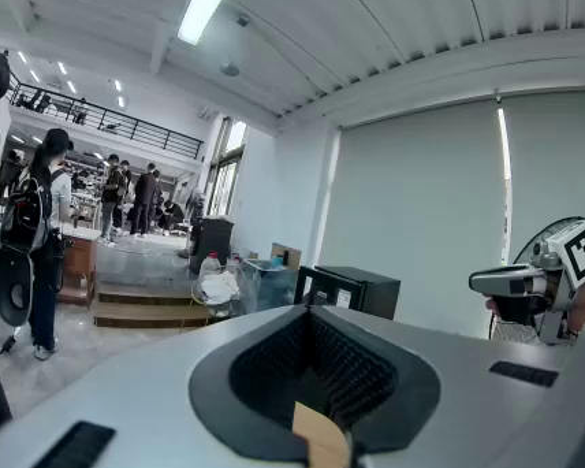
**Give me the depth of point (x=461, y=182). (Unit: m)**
1.30 metres

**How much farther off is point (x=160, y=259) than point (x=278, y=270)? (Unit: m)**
1.28 metres

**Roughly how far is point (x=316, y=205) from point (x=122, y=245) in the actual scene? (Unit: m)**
3.69 metres

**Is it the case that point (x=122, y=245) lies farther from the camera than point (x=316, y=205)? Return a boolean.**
true

